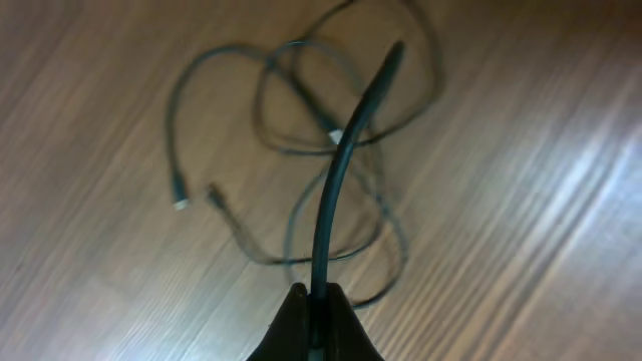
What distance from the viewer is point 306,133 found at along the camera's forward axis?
305 millimetres

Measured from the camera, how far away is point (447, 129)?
0.293 m

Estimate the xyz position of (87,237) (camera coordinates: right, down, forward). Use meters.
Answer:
(-0.232, 0.058, 0.325)

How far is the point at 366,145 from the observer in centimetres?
30.0

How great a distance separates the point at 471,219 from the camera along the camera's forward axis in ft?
0.953

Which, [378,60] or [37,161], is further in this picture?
[37,161]

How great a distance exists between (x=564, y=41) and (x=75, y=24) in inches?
18.44

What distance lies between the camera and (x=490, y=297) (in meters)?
0.288

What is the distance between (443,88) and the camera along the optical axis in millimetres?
294

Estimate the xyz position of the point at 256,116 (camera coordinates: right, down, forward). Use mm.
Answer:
(-59, -60, 310)

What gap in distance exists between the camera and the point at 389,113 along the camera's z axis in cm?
29.8

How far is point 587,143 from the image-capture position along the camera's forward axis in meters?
0.282

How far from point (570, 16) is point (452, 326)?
0.295 m

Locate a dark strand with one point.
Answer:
[336, 164]

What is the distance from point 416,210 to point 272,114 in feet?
0.526

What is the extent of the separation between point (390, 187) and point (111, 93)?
0.952 ft

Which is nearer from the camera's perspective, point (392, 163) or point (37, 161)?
point (392, 163)
